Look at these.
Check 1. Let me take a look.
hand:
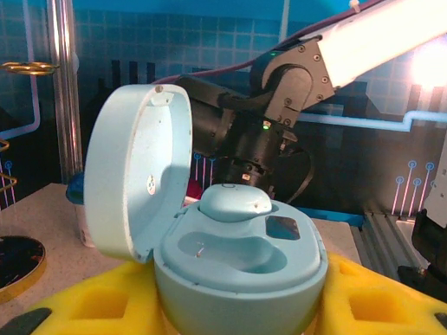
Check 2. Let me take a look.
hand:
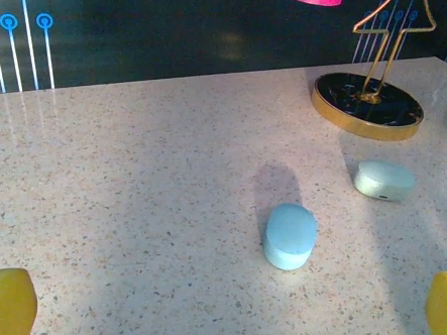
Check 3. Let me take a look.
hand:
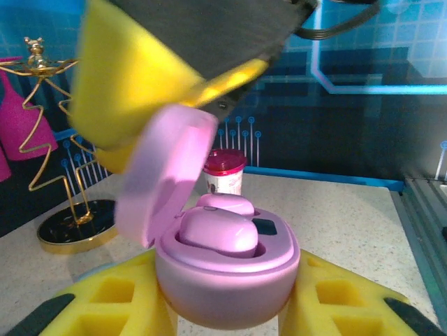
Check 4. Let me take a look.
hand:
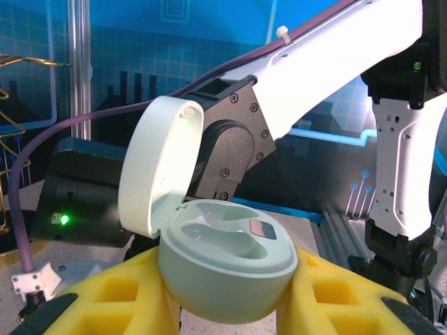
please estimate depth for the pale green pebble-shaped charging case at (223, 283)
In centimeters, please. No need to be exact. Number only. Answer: 6
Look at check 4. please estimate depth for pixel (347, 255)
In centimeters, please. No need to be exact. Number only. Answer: 56
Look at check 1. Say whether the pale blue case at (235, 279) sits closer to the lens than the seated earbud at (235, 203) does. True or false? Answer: true
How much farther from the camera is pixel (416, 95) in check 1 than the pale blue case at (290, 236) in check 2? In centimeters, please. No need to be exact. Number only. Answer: 35
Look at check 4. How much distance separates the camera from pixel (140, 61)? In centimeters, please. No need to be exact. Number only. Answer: 73
